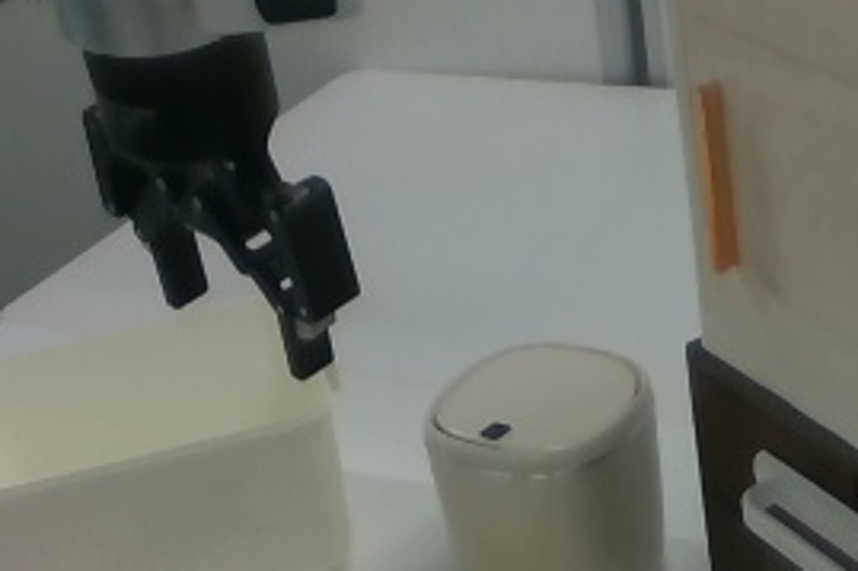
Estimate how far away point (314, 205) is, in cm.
81.6
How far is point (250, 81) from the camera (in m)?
0.804
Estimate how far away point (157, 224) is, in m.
0.887
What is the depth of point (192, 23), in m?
0.763
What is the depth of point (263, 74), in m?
0.811
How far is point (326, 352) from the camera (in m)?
0.877
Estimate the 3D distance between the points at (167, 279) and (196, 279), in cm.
1.8
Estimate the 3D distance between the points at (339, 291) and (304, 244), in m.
0.032
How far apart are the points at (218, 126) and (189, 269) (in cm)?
14.0
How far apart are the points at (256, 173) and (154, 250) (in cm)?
10.5
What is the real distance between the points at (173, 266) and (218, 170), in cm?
10.8
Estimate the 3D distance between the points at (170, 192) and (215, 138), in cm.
5.9
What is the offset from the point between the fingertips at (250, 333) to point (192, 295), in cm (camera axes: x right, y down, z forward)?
-3.2, -2.1, 2.3
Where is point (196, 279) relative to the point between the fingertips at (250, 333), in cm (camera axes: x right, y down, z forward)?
-3.0, -2.8, 2.0
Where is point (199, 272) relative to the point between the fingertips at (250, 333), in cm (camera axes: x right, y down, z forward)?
-2.8, -3.1, 2.0
